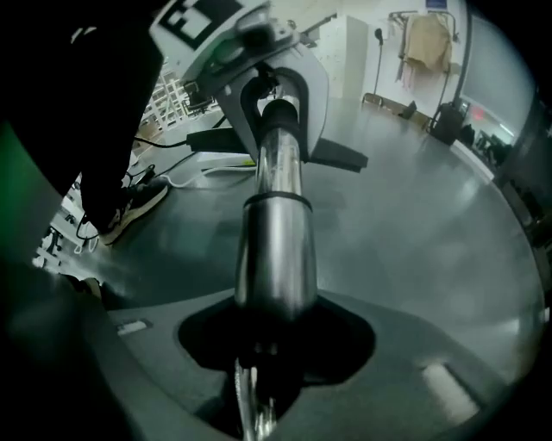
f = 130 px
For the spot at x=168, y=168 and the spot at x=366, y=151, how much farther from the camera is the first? 6.5 centimetres.
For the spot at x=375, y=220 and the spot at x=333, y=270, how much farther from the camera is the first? 4.0 centimetres.
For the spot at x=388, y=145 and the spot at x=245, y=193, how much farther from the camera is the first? 11.4 centimetres.
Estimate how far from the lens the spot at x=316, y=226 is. 22.9 centimetres.
